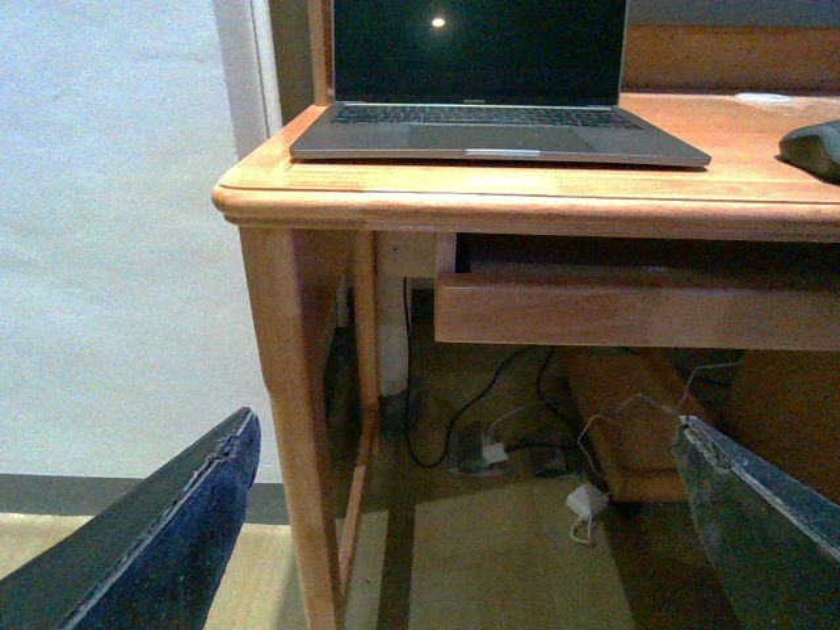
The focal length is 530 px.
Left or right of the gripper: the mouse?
right

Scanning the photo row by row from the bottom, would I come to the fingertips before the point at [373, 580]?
no

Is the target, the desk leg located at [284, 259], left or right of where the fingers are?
left

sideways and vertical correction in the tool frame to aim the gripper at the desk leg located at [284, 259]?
left 10 cm, down 7 cm

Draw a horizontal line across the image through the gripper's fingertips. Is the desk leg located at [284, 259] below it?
no

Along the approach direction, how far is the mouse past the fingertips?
31 cm

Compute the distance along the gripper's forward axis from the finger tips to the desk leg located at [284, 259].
26 cm

